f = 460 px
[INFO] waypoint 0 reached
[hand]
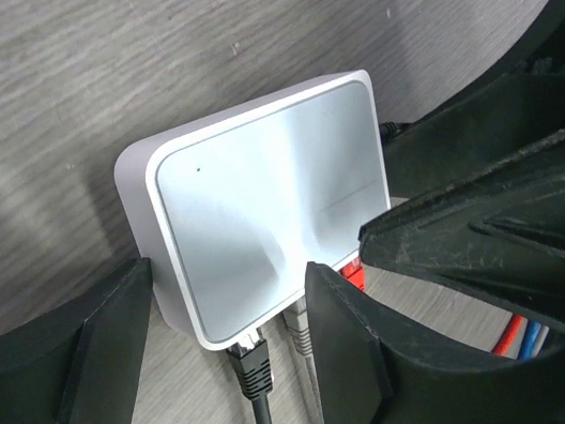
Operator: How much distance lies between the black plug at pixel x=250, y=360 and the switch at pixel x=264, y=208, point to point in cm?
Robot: Straight line: 5.9 centimetres.
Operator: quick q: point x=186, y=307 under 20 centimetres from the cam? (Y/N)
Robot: Y
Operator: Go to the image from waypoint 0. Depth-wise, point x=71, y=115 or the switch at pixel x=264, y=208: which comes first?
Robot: Point x=71, y=115 is closer.
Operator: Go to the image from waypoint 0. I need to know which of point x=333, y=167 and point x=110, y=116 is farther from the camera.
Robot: Point x=333, y=167 is further away.
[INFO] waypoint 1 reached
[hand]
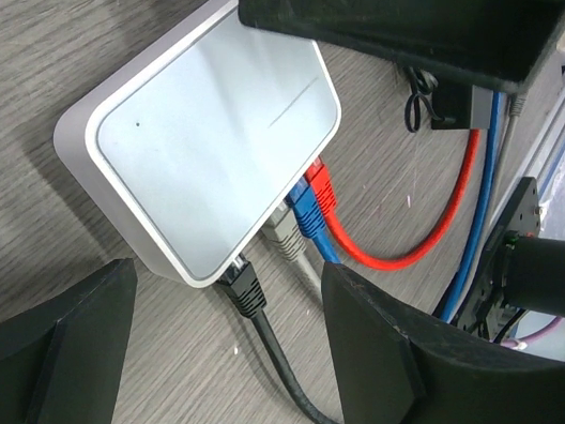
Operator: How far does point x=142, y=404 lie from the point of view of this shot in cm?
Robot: Approximately 16.4 centimetres.
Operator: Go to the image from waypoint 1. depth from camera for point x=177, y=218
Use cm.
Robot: That's 14.2 centimetres.
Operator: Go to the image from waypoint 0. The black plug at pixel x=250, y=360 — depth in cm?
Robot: The camera is 16.9 centimetres from the black plug at pixel x=250, y=360.
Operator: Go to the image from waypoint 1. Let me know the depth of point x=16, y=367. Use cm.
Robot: About 6.6 centimetres from the camera.
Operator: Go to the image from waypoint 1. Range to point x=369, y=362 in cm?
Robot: 10.2 centimetres.
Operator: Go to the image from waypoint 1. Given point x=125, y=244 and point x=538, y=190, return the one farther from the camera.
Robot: I'd go with point x=538, y=190.
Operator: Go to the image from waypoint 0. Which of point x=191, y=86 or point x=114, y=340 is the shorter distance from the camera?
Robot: I'd say point x=114, y=340.
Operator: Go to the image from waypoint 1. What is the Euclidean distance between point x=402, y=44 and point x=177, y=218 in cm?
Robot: Somewhere around 8.2 centimetres.
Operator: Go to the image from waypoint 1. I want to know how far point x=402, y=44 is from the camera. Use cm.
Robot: About 13.0 centimetres.
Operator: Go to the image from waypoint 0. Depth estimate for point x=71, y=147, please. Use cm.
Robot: 12.9 centimetres or so.
